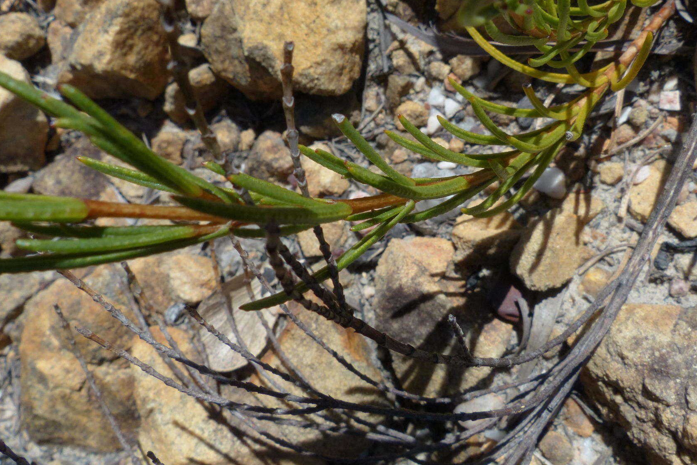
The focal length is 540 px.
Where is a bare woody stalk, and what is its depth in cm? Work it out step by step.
Position in the image: (300, 168)
Endpoints: (282, 46), (338, 304)
Apparent span = √((338 - 282)² + (304 - 46)²) = 264 px
Physical span ≈ 7.5 cm
Depth = focal length · physical span / apparent span = 540 · 7.5 / 264 = 15.3 cm
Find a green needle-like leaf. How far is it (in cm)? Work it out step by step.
Position in the image: (107, 241)
Endpoints: (18, 246), (197, 234)
Apparent span = √((197 - 18)² + (246 - 234)²) = 179 px
Physical span ≈ 4.2 cm
Depth = focal length · physical span / apparent span = 540 · 4.2 / 179 = 12.7 cm
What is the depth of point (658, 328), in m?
0.236
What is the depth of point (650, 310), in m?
0.242
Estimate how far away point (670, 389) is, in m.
0.225
